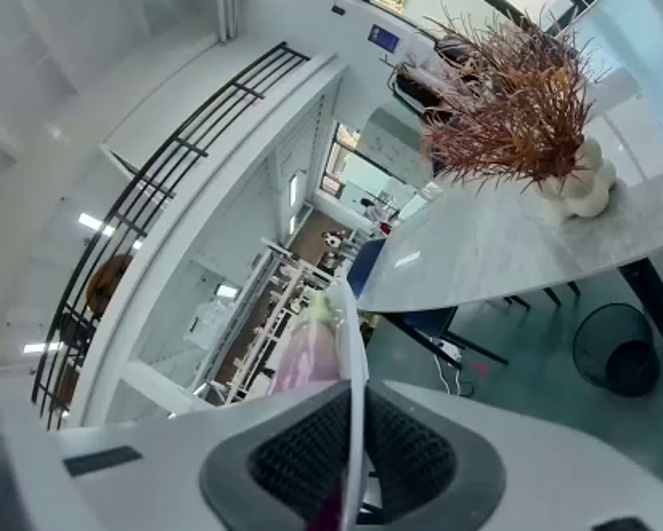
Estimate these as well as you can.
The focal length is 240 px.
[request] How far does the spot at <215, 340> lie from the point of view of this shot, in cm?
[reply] It's 254.0 cm away.
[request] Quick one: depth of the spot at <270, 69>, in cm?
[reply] I'd estimate 348.6 cm.
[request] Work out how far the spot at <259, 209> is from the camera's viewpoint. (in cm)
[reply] Somewhere near 492.7 cm.
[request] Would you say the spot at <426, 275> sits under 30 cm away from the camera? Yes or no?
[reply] no
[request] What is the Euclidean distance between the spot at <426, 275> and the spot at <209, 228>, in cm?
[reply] That's roughly 292.2 cm.
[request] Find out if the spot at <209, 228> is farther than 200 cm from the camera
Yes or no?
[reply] yes
